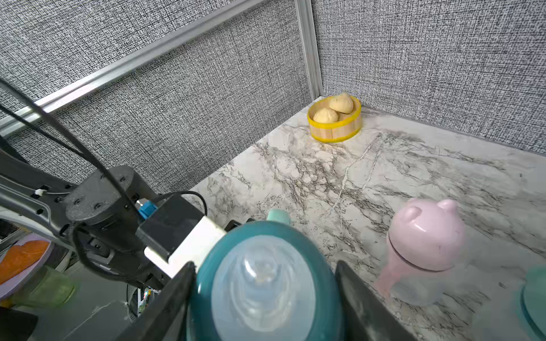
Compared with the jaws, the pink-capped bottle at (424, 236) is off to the right.
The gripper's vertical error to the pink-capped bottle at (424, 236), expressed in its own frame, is 6.2 centimetres down.
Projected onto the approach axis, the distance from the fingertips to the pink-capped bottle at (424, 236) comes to 8.5 centimetres.
